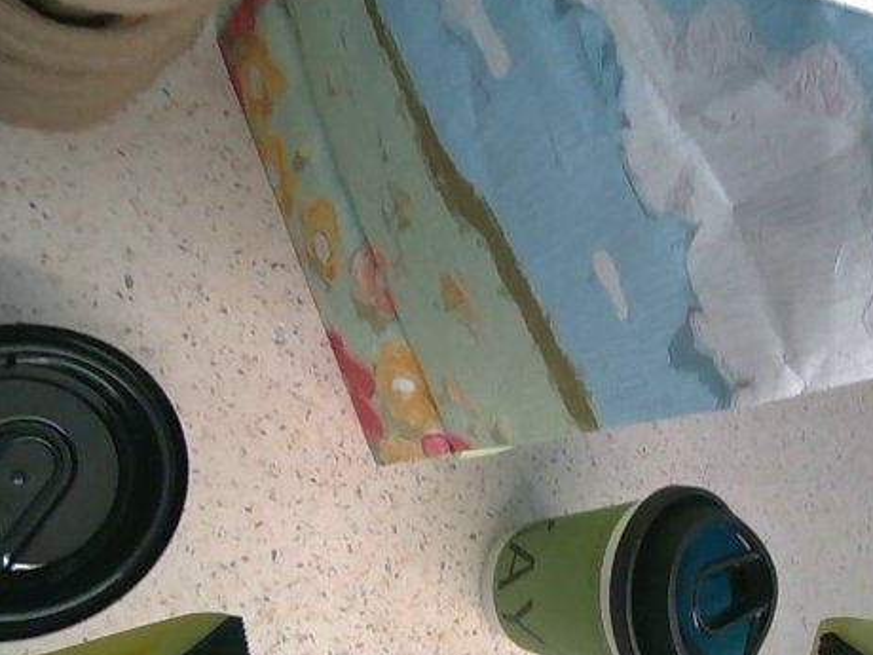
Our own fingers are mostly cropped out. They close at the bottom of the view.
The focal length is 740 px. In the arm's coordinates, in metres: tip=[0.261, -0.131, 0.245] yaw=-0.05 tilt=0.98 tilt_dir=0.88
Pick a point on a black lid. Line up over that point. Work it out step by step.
Black lid: at (48, 467)
Spot straight below the gripper: (135, 602)
Gap right in the image ≈ -0.027 m
Gap up in the image ≈ 0.040 m
Image right, in the arm's axes = (cos(yaw), sin(yaw)) = (cos(-0.05), sin(-0.05)) = (0.999, -0.050)
Image up, in the arm's axes = (-sin(yaw), cos(yaw)) = (0.050, 0.999)
Move = gap right × image right + gap up × image up = -0.027 × (0.999, -0.050) + 0.040 × (0.050, 0.999) = (-0.025, 0.041) m
Target = tip + move = (0.261, -0.131) + (-0.025, 0.041) = (0.236, -0.090) m
Length of the move = √((-0.025)² + 0.041²) = 0.048 m
Already lined up (within 0.02 m)? 0.048 ≥ 0.02, so no
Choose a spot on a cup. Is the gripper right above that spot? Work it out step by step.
Cup: at (651, 591)
Spot straight below the gripper: (135, 602)
Gap right in the image ≈ 0.167 m
Gap up in the image ≈ 0.004 m
Image right, in the arm's axes = (cos(yaw), sin(yaw)) = (cos(-0.05), sin(-0.05)) = (0.999, -0.050)
Image up, in the arm's axes = (-sin(yaw), cos(yaw)) = (0.050, 0.999)
Move = gap right × image right + gap up × image up = 0.167 × (0.999, -0.050) + 0.004 × (0.050, 0.999) = (0.167, -0.004) m
Target = tip + move = (0.261, -0.131) + (0.167, -0.004) = (0.428, -0.135) m
Length of the move = √(0.167² + (-0.004)²) = 0.167 m
Lined up (within 0.02 m)? 0.167 ≥ 0.02, so no
